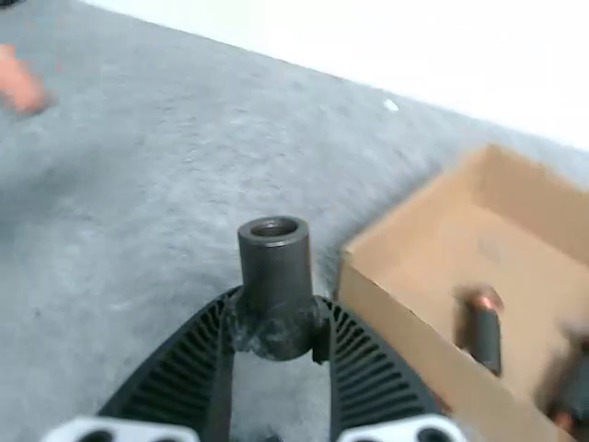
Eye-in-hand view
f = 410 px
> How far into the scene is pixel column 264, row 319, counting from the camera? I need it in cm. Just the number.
10.3
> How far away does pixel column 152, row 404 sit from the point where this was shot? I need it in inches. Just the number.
3.1
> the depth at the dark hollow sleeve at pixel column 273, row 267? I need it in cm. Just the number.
9.9
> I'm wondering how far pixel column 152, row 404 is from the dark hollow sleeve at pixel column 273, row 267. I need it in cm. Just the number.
3.8
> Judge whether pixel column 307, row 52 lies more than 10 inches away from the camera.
Yes
